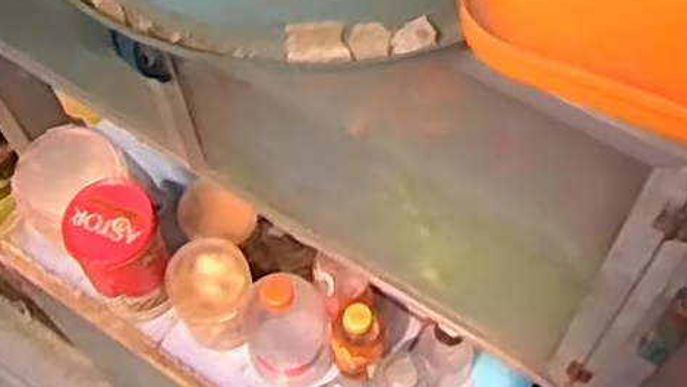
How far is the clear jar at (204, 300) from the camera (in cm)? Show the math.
Endpoints: (209, 237), (209, 348)
Actual size ≈ 12.8 cm
Size in pixels = 348 - 237 = 111 px
Focal length ≈ 960 px
Distance from the camera = focal length × actual size / size in pixels = 960 × 12.8 / 111 = 110.7 cm
